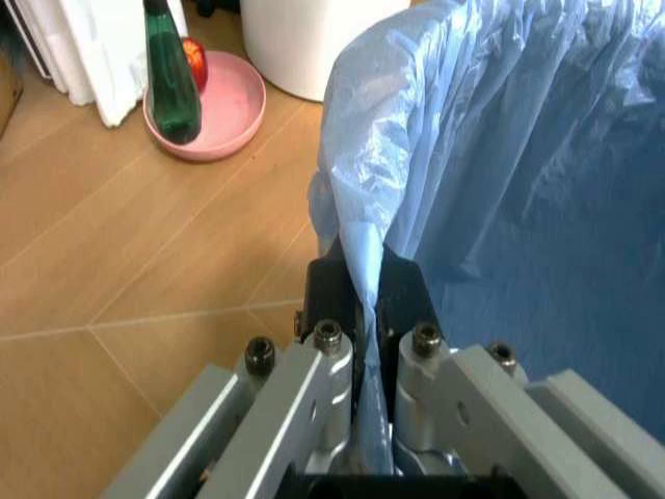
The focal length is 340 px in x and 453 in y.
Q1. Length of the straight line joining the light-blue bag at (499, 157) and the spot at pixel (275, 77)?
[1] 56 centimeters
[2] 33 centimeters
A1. [1]

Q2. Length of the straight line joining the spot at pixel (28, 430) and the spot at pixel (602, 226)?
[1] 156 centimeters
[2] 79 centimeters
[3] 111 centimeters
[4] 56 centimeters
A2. [4]

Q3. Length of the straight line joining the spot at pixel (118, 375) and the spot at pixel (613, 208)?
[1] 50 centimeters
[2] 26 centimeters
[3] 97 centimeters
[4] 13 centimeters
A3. [1]

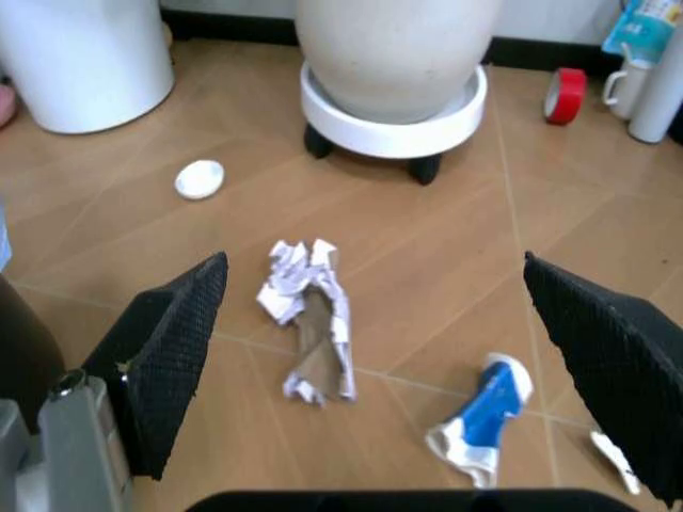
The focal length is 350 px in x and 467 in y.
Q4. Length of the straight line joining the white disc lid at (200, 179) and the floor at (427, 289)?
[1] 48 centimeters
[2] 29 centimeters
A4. [1]

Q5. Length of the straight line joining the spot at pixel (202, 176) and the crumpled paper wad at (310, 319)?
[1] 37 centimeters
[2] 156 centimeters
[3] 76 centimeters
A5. [1]

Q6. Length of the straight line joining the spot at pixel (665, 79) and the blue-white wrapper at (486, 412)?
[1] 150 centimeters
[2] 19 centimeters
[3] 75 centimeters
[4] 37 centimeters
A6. [3]

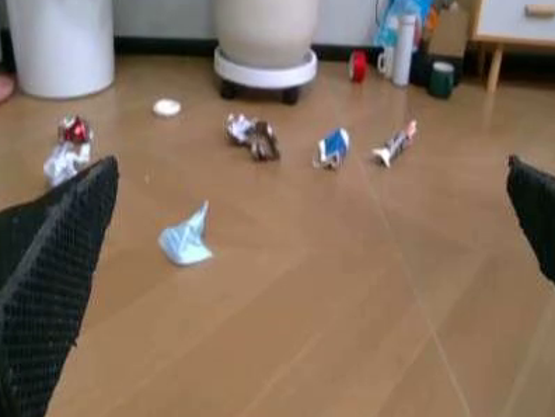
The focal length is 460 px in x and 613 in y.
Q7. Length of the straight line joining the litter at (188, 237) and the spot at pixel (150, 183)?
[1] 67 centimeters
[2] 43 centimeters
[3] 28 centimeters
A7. [3]

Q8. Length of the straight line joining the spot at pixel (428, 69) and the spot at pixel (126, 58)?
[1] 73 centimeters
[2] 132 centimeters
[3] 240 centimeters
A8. [2]

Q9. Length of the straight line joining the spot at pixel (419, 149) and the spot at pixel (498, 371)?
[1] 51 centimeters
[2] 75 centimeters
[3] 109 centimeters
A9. [2]

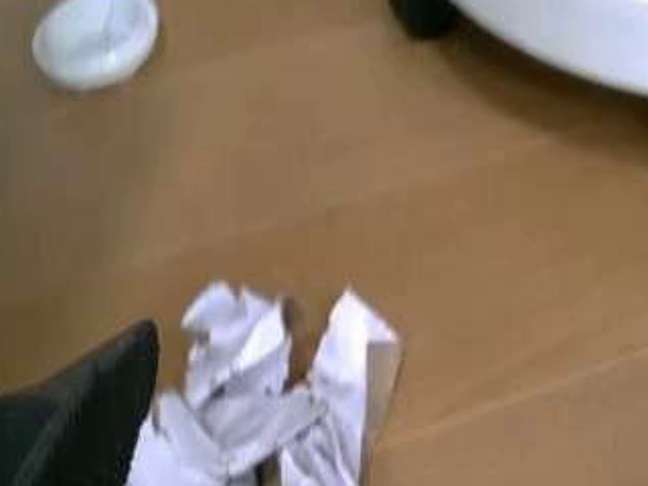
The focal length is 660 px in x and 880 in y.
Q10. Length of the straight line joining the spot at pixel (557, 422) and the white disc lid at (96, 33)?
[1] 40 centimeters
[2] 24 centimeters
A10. [1]

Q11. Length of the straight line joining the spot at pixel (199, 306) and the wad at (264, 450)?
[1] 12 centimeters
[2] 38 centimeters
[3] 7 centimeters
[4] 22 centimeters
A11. [3]

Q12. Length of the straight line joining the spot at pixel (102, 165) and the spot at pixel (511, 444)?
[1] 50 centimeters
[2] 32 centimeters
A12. [2]

